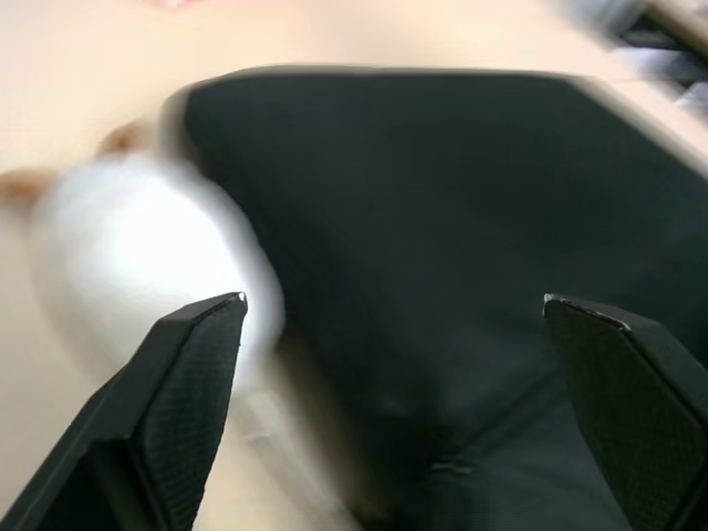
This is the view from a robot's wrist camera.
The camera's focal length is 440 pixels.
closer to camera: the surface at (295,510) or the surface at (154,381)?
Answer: surface at (154,381)
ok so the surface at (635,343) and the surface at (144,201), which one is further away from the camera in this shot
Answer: surface at (144,201)
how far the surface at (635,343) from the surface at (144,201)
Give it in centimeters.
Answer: 13.3
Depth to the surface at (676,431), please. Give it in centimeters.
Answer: 6.1
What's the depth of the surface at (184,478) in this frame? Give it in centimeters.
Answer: 6.8
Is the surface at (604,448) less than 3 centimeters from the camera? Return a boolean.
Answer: false
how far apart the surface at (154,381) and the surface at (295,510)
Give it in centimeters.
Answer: 7.9
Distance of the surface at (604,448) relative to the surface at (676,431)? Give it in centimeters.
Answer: 1.7
